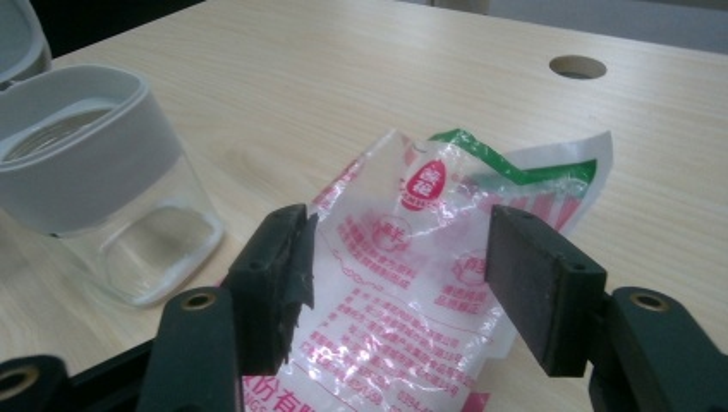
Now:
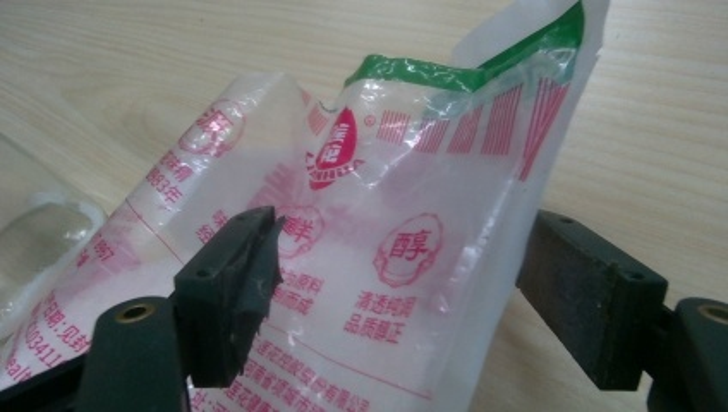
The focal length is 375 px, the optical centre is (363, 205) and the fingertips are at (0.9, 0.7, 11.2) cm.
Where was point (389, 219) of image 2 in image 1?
[462, 246]
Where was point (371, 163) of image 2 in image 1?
[449, 206]
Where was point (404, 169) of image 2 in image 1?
[470, 217]
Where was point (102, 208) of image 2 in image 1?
[221, 221]
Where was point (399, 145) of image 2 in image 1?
[468, 199]
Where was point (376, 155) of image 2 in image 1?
[453, 201]
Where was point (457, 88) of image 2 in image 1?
[511, 178]
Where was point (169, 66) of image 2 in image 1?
[262, 119]
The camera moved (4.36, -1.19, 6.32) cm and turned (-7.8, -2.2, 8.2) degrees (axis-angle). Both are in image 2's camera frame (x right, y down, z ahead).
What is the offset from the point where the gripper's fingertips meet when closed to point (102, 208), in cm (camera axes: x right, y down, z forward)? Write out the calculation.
Match in image 1: (221, 221)
Lens distortion: small
Corrected for the turn = (221, 221) rotated by (7.8, 2.2, -8.2) degrees = (237, 189)
Shift in x = 237 - 102 = 135 px
Pixels from centre = 237 - 363 = -126 px
Depth = (focal length × move right - pixels from centre × move ahead) / shift = (375 × 4.36 - (-126) × 6.32) / 135 = (1635 - (-796.32)) / 135 = 2431.32 / 135 = 18.0 cm
Right of the camera ≈ -12.7 cm
Down from the camera ≈ 0.1 cm
From the fingertips = (right, down, depth) - fingertips = (-12.7, 0.1, 18.0) - (0.9, 0.7, 11.2) = (-13.6, -0.6, 6.8) cm
Would closing now pinch that exact spot? no
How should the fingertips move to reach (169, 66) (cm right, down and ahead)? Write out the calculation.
Match in image 1: (262, 119)
Lens distortion: small
Corrected for the turn = (262, 119) rotated by (7.8, 2.2, -8.2) degrees = (258, 80)
Shift in x = 258 - 169 = 89 px
Pixels from centre = 258 - 363 = -105 px
Depth = (focal length × move right - pixels from centre × move ahead) / shift = (375 × 4.36 - (-105) × 6.32) / 89 = (1635 - (-663.6)) / 89 = 2298.6 / 89 = 25.8 cm
Right of the camera ≈ -13.5 cm
Down from the camera ≈ -9.7 cm
From the fingertips = (right, down, depth) - fingertips = (-13.5, -9.7, 25.8) - (0.9, 0.7, 11.2) = (-14.4, -10.4, 14.6) cm
Would closing now pinch that exact spot? no
